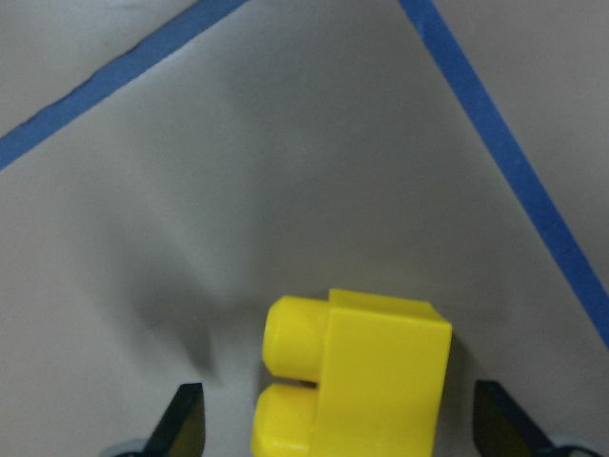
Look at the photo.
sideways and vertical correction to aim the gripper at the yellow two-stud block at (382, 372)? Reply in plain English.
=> Depth aside, aligning with the yellow two-stud block at (382, 372) needs a move of 1 cm to the right and 2 cm up.
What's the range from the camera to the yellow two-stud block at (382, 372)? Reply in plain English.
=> The yellow two-stud block at (382, 372) sits 13 cm from the camera.
